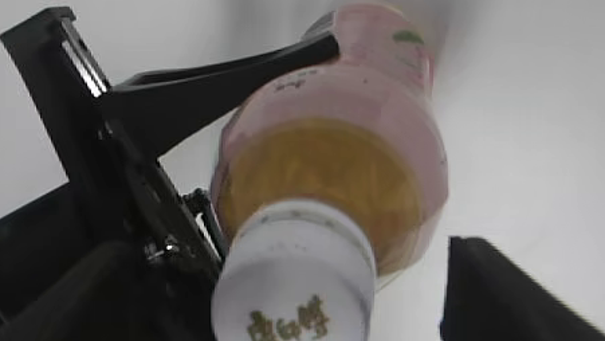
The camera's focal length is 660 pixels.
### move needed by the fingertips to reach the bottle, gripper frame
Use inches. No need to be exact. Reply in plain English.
The move is 0 inches right, 0 inches up and 1 inch forward.

